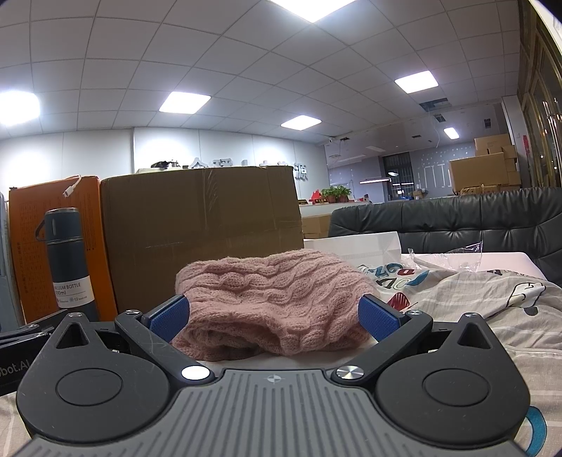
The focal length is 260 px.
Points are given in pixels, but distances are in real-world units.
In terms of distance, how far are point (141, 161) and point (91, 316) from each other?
3856 mm

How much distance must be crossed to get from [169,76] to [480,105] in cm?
483.8

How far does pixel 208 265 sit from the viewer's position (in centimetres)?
25.5

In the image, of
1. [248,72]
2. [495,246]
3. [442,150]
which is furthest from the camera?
[442,150]

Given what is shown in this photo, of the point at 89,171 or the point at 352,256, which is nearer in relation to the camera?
the point at 352,256

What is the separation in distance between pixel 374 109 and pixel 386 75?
118.5 cm

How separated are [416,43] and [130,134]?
403.1cm

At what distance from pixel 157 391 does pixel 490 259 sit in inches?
27.06

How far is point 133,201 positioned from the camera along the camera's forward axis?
418mm

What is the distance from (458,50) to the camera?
1.80 m

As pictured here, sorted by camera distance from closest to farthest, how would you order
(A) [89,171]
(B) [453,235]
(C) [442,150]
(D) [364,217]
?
(B) [453,235] < (D) [364,217] < (A) [89,171] < (C) [442,150]

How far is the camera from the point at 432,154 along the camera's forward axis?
5171mm

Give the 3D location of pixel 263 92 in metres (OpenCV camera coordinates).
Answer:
(-0.127, -1.902, 3.182)

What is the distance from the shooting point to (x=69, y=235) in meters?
0.29

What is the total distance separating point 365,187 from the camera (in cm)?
560.3

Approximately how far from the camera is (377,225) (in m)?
1.70

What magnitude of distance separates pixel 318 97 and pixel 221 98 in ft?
4.56

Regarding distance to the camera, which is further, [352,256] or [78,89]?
[78,89]

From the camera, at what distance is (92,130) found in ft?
9.96

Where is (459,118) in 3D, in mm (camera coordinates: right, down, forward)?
(3571, -2208, 3713)

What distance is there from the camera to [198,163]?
161.47 inches

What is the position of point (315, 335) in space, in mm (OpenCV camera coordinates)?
(35, 84, 204)

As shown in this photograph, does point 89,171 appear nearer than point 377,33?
No
